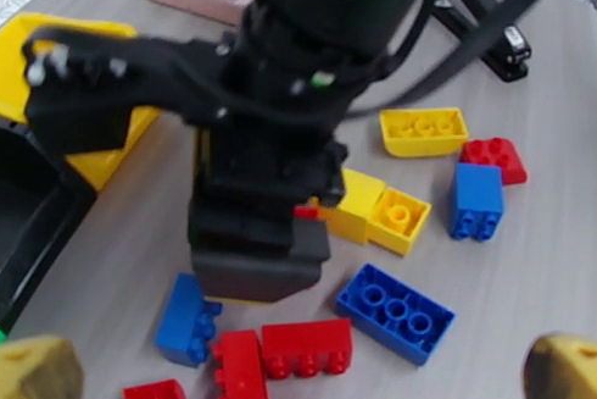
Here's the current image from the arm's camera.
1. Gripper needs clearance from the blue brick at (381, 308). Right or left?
left
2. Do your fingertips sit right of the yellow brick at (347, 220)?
no
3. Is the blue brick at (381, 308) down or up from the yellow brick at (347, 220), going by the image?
down
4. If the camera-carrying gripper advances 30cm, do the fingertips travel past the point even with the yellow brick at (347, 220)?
yes
